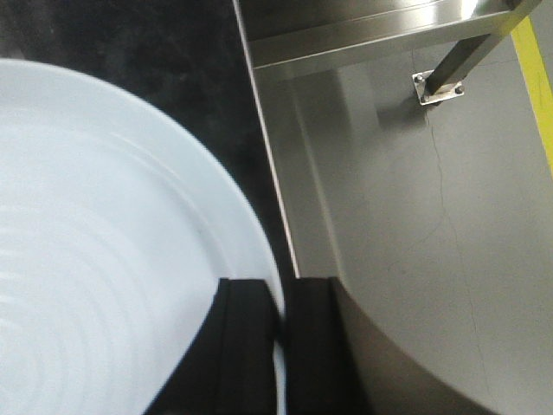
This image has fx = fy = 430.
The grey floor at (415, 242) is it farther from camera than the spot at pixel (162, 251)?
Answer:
Yes
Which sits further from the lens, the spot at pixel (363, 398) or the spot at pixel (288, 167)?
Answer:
spot at pixel (288, 167)
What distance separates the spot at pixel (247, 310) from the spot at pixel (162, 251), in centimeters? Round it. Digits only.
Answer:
5
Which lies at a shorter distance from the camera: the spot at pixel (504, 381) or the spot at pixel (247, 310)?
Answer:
spot at pixel (247, 310)
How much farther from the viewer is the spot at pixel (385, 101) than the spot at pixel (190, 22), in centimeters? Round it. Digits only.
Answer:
86
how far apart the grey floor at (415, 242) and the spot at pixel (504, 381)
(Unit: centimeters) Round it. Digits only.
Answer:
33
